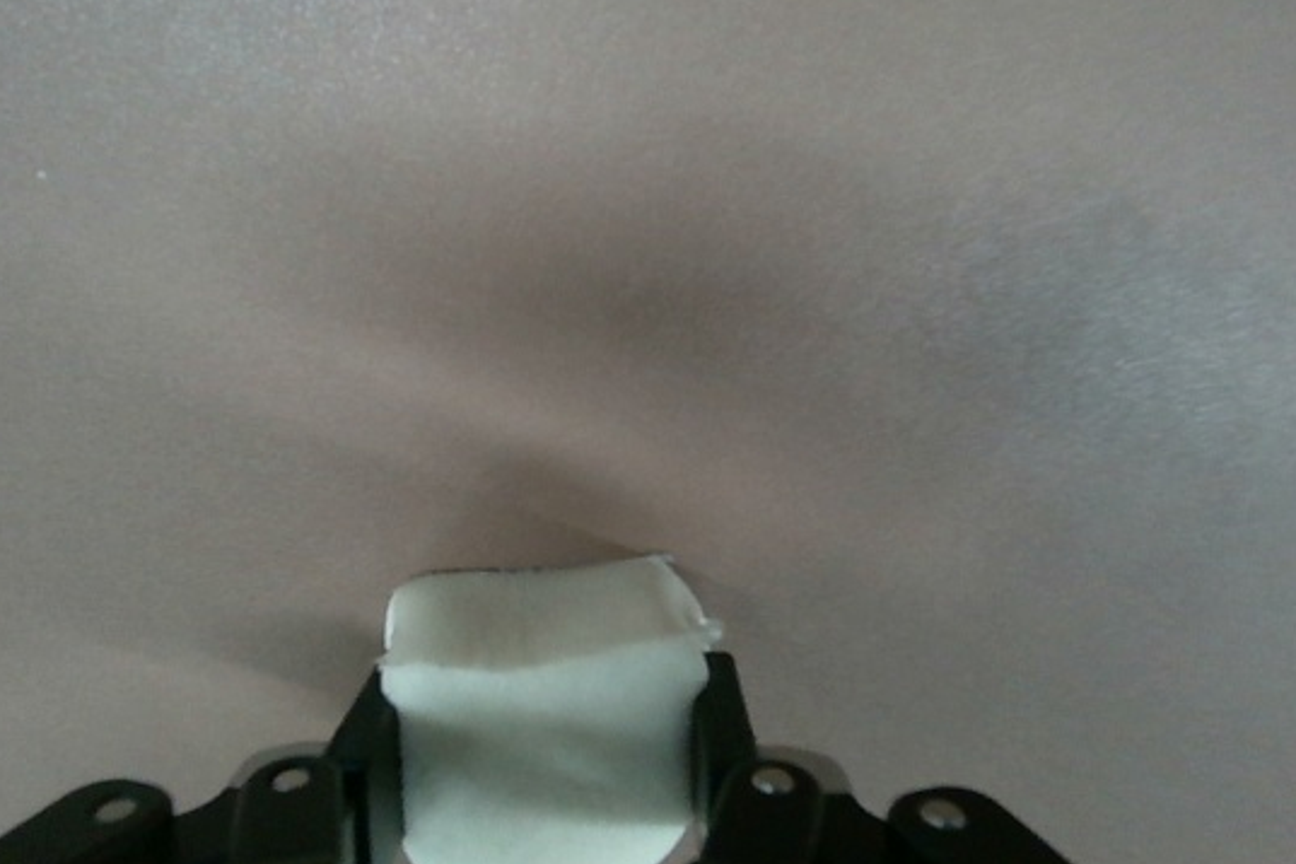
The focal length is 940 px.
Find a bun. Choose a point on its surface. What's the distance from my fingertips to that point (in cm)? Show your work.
Where the fingertips would meet: at (554, 738), depth ~ 16.4 cm
Bun: at (549, 739), depth ~ 13.6 cm
Ahead = object depth - fingertip depth = 13.6 - 16.4 = -2.8 cm
Right of the fingertips ~ 0.1 cm
Down from the fingertips ~ -1.1 cm
Distance = sqrt(ahead**2 + right**2 + down**2) = sqrt((-2.8)**2 + 0.1**2 + (-1.1)**2) = 3.0 cm
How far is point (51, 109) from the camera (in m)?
0.138
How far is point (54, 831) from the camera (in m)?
0.104
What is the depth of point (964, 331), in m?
0.154
